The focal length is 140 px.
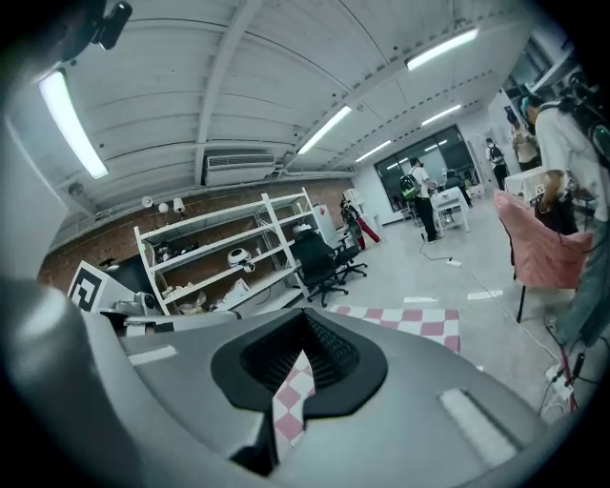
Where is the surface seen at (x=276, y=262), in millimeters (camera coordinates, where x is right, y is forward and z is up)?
(-581, 2875, -487)

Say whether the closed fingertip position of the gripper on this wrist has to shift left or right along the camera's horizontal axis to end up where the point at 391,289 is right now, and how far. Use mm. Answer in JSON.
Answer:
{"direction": "right", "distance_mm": 1125}

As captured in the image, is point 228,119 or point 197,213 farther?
point 197,213

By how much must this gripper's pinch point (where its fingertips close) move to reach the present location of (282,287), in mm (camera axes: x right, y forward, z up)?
(-456, 2712, -938)

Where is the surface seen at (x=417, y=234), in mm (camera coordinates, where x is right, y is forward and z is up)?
(2697, 2929, 91)

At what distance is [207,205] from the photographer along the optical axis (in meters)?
2.323

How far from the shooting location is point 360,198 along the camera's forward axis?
17.686 ft

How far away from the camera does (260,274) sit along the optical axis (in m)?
2.665

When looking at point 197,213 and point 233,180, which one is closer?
point 197,213

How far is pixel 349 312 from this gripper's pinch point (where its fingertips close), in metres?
0.714

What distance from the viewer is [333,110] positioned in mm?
1933

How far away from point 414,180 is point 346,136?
203.0cm

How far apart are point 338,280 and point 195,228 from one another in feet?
8.395

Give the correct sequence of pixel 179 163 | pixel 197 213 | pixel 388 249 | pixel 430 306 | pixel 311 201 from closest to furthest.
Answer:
pixel 430 306 < pixel 179 163 < pixel 197 213 < pixel 388 249 < pixel 311 201

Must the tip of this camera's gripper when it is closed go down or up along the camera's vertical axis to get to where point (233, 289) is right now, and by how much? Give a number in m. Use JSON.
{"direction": "down", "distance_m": 0.685}

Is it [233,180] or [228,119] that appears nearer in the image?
[228,119]

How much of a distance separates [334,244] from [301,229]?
3.022 feet

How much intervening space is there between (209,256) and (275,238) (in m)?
1.348

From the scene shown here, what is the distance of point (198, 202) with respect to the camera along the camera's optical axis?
2234 millimetres

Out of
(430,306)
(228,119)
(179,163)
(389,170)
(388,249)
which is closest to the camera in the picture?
(430,306)

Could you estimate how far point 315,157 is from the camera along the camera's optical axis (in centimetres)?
374.6

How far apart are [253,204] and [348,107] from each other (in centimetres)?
206.7

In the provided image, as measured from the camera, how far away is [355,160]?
4.172 meters

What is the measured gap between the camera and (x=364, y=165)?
16.411 ft

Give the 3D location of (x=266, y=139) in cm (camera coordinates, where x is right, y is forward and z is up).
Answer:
(-69.4, 222.3, 177.1)

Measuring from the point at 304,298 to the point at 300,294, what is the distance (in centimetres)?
21.0

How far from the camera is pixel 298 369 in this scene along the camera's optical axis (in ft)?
1.470
